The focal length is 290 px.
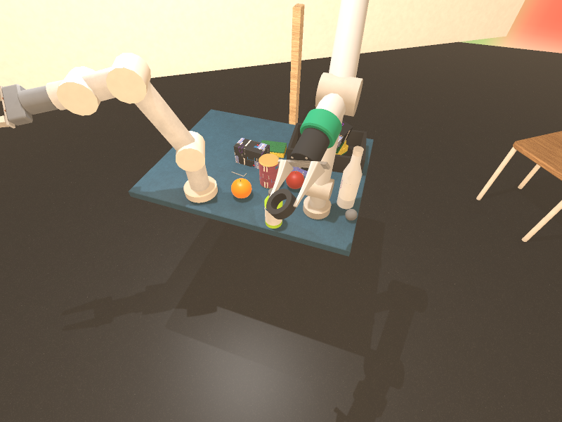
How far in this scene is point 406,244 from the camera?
1756mm

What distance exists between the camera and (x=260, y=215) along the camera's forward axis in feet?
3.228

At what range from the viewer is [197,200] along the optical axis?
100.9 cm

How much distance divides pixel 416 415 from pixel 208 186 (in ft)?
4.061

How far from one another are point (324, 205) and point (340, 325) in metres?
0.754

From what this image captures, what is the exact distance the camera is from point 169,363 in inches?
51.08

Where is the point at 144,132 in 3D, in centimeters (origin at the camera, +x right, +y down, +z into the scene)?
(-121.5, -69.7, 255.8)

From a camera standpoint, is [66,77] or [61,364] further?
[61,364]

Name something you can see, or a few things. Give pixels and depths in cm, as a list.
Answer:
- bottle (350, 180): 91.1 cm
- box (249, 152): 110.7 cm
- can (268, 169): 100.5 cm

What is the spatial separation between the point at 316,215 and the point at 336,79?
0.485m

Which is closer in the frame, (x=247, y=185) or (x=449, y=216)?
(x=247, y=185)

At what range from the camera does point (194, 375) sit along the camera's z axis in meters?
1.266

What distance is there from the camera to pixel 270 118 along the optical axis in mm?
2740

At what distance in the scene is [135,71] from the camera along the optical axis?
68.8 centimetres

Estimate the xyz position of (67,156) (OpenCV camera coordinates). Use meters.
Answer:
(-1.721, -0.438, 2.314)

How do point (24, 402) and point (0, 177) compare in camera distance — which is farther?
point (0, 177)

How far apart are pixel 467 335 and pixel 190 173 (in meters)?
1.472

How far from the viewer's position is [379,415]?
1174mm
